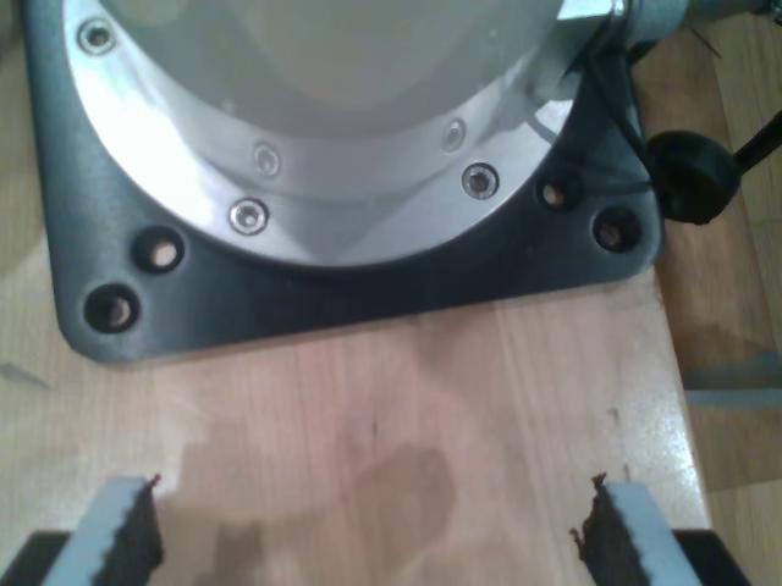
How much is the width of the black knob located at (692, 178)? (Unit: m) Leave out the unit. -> 0.02
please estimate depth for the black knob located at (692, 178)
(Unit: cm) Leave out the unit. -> 19
